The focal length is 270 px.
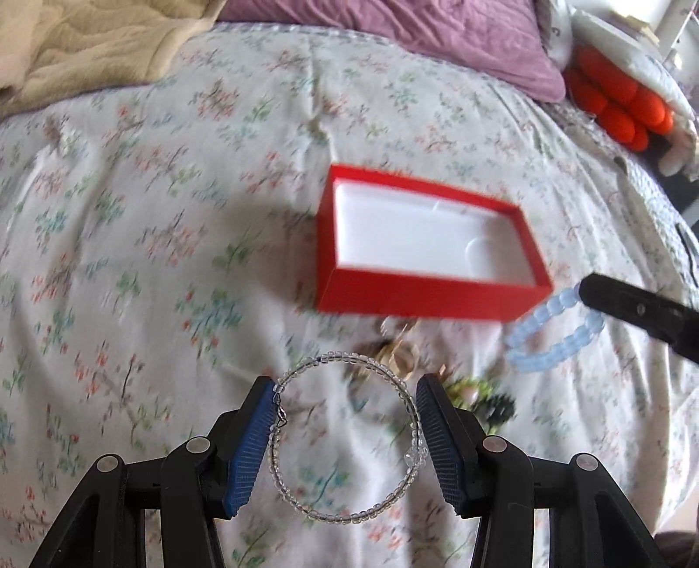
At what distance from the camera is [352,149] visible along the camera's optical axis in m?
0.308

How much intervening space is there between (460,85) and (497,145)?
0.122m

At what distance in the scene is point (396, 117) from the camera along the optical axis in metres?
0.343

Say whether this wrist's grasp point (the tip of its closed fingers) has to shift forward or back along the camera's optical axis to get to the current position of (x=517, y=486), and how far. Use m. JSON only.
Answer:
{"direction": "back", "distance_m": 0.074}

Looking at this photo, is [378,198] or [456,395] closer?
[456,395]

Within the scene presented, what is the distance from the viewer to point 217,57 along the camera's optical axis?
0.299 m

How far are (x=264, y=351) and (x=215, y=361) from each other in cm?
3.2

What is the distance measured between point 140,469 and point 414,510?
169mm

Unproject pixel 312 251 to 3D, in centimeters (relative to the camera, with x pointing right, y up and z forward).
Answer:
(-2.8, 3.2, 23.9)

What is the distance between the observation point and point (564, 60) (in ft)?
1.781

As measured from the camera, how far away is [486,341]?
9.54 inches

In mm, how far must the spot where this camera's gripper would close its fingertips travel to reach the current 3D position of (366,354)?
83

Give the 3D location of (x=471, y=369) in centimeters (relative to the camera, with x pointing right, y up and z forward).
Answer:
(9.3, -5.8, 22.6)

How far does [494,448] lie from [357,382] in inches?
5.32

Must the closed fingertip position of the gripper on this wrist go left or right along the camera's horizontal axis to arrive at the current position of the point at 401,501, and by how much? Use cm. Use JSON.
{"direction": "right", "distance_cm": 3.3}

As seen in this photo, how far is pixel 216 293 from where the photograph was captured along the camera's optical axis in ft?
0.651

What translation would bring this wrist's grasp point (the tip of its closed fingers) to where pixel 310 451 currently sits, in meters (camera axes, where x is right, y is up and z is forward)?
(-0.023, -0.058, 0.039)

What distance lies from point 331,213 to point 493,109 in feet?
1.280

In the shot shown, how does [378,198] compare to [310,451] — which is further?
[378,198]

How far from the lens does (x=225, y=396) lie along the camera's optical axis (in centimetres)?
17.2

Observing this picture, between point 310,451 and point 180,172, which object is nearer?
point 310,451

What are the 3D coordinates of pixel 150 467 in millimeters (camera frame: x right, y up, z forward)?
(-53, -46, 62)

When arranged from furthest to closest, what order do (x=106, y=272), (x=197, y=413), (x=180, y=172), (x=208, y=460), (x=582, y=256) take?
(x=582, y=256), (x=180, y=172), (x=106, y=272), (x=197, y=413), (x=208, y=460)

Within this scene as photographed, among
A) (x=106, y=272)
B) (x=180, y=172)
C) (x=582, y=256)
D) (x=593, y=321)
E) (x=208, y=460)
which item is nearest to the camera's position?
(x=208, y=460)

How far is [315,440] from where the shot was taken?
0.174 m

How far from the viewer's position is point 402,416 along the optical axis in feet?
0.646

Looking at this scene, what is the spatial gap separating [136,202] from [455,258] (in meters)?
0.267
